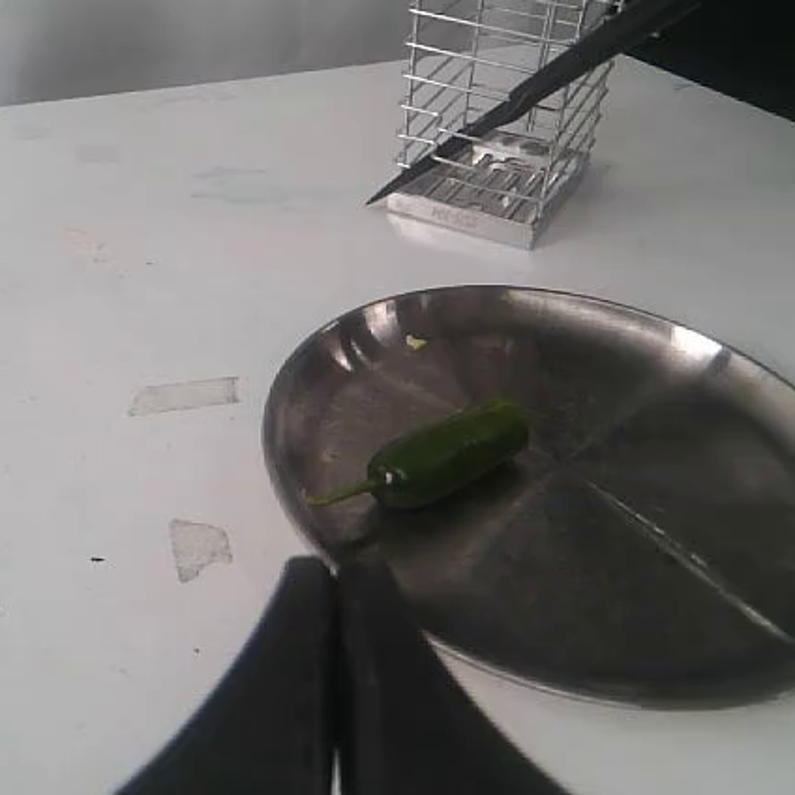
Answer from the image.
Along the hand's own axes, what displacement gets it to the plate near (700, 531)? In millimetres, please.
right by 146; down by 113; forward by 220
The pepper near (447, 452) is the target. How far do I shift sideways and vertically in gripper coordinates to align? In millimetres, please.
right by 46; down by 81
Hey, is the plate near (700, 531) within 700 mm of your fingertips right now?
Yes.
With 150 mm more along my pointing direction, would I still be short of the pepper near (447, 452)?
Yes.
